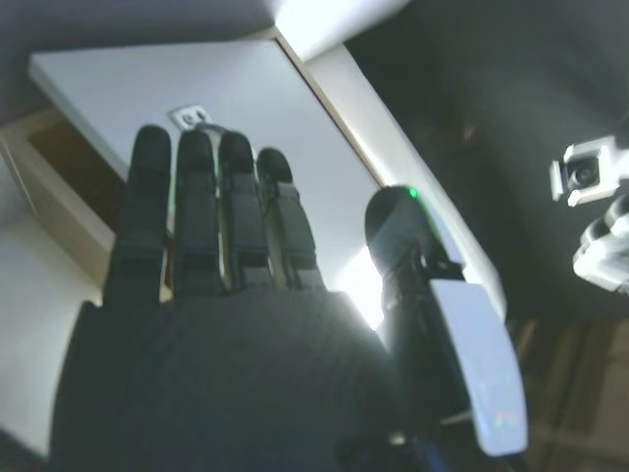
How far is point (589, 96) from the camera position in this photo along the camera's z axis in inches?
22.98

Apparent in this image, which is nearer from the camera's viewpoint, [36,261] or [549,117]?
[36,261]

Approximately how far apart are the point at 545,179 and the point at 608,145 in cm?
52.2

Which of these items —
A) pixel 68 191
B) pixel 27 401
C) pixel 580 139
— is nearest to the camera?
pixel 68 191

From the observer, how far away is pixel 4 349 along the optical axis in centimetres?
33.2

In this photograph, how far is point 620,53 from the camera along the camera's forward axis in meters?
0.518

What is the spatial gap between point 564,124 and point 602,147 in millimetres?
469

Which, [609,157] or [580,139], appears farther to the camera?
[580,139]

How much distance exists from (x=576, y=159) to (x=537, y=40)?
0.464 m

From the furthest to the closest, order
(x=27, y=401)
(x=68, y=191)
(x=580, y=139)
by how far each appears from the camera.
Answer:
(x=580, y=139) > (x=27, y=401) > (x=68, y=191)

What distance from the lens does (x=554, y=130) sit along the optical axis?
0.649m

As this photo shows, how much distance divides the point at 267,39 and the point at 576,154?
358 mm

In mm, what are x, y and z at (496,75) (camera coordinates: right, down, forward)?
(387, -382, 647)

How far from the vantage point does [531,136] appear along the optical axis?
681 mm

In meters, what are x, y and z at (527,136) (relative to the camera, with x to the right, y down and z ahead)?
(0.478, -0.266, 0.687)

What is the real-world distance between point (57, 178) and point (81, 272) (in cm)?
21.1

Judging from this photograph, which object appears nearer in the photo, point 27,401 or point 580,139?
point 27,401

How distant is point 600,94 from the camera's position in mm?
571

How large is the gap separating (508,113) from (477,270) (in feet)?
1.206

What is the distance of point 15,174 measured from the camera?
0.861 feet

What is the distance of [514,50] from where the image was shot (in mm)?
603

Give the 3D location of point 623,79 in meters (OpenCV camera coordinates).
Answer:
(0.572, -0.325, 0.538)

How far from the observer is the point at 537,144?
68.4cm
